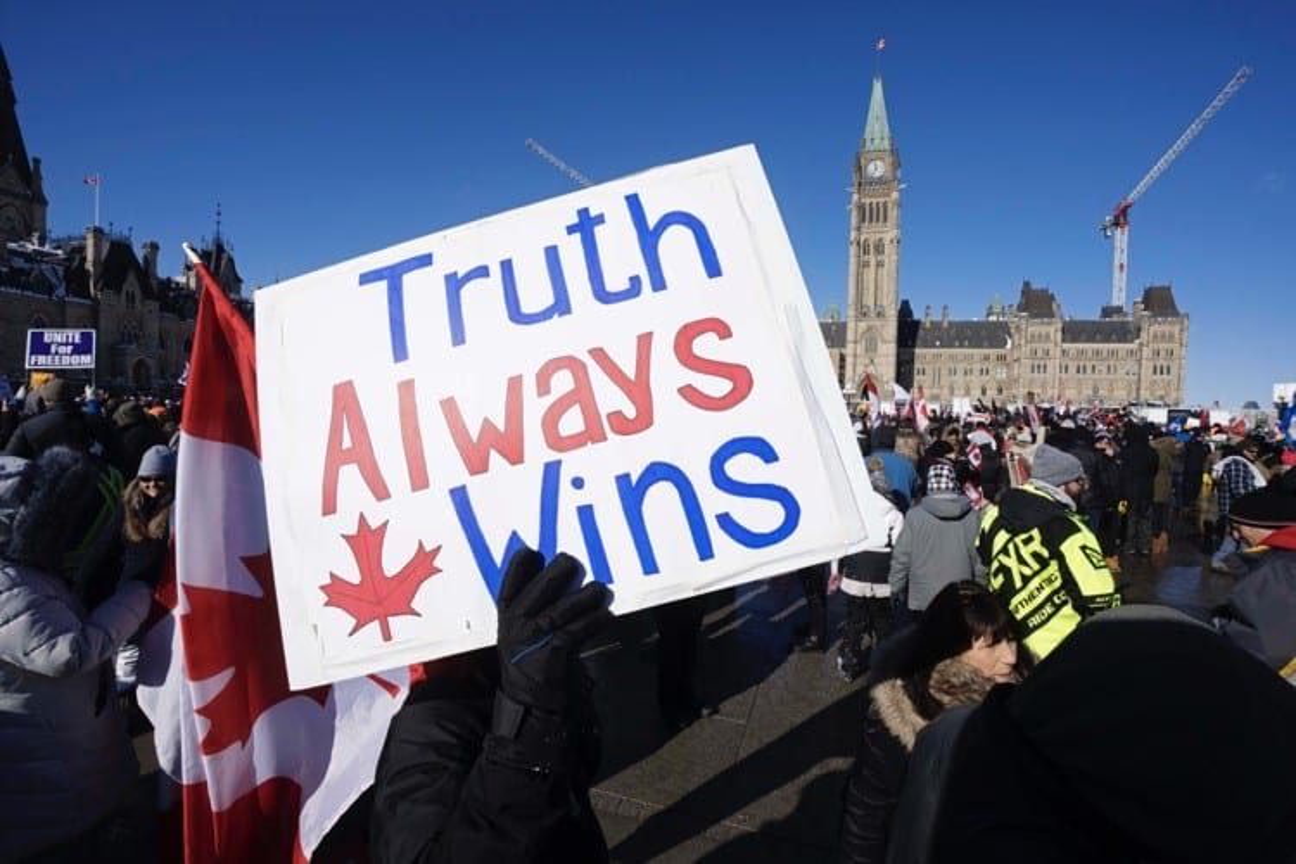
Question: how far away is the person wearing knit hat at <146, 536> from the camera in this shot
Give it in feet. Leave out the unit.
Answer: 13.1

